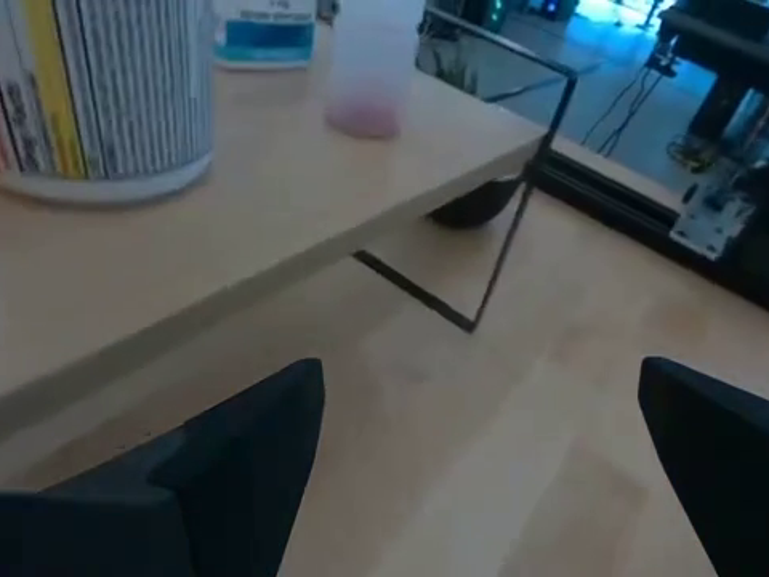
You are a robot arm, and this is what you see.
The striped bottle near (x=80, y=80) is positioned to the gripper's left.
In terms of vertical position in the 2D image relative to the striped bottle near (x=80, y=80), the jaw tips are further down.
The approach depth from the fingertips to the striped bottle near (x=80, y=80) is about 1 in.
